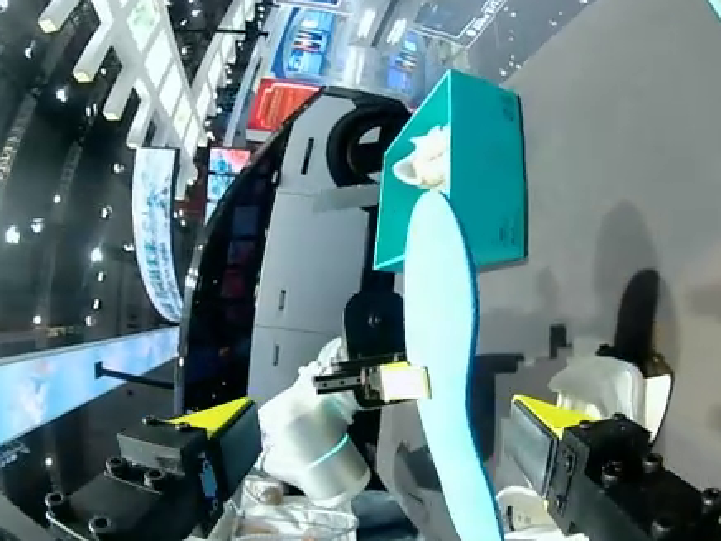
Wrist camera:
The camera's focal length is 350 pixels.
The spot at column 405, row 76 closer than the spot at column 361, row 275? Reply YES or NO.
NO

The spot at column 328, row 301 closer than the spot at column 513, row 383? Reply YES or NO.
NO

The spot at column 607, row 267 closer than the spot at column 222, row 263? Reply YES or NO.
YES

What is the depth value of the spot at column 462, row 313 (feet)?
0.6

